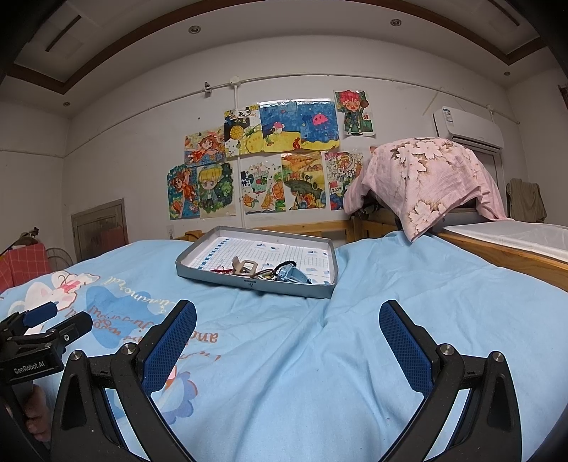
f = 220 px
* **the tray at 199,268/the spot at pixel 346,124 closer to camera:** The tray at 199,268
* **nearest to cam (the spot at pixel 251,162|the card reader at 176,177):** No card reader in this image
